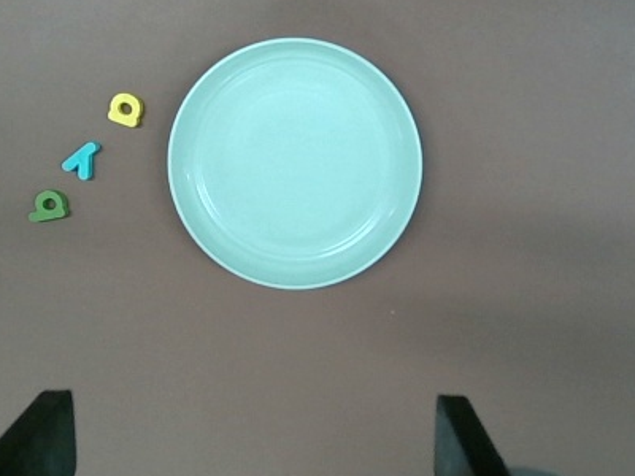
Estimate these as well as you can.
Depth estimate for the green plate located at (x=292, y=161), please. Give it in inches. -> Roughly 19.5 inches.
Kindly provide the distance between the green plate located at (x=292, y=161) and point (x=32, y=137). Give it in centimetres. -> They're about 22.0 centimetres apart.
